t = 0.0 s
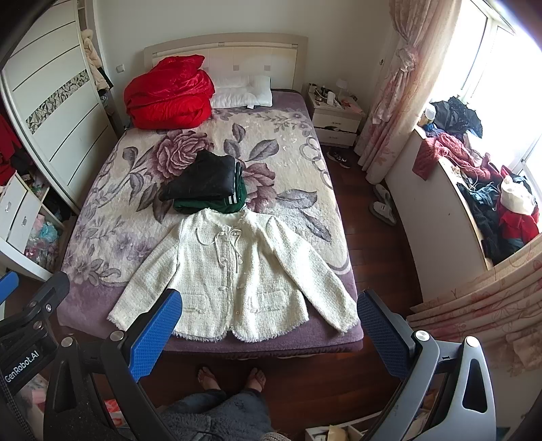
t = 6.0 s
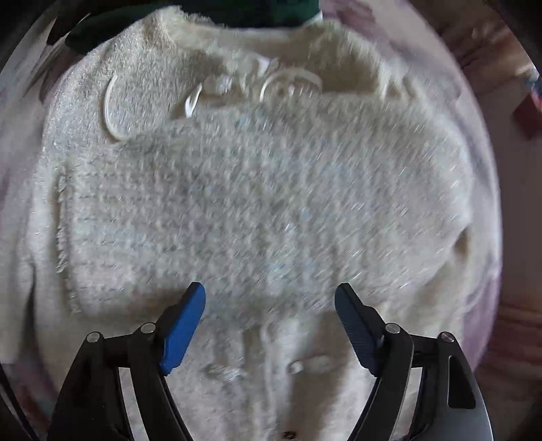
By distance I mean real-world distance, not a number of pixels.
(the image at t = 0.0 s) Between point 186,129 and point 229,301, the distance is 1.215m.
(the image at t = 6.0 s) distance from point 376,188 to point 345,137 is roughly 0.032m
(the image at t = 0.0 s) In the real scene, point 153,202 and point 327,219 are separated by 0.874m, point to point.
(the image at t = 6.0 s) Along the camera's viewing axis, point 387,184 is 0.102m out.
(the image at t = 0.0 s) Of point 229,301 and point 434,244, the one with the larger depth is point 434,244.
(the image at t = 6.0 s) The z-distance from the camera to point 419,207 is 0.108m.
